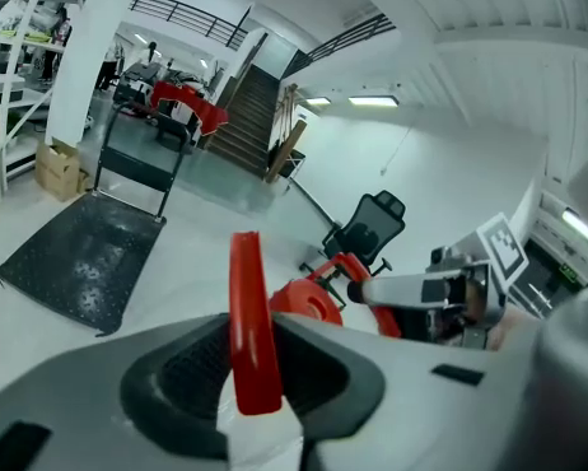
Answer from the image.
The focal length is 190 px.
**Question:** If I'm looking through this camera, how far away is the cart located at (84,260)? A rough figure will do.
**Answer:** About 22 inches.

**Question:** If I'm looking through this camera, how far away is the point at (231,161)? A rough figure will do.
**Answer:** About 125 inches.

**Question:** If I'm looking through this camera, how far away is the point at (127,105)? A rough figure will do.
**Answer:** About 27 inches.

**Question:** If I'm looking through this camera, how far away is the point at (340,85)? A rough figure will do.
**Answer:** About 141 inches.

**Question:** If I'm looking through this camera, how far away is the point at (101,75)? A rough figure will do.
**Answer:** About 79 inches.

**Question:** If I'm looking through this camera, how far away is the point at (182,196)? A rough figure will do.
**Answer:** About 57 inches.

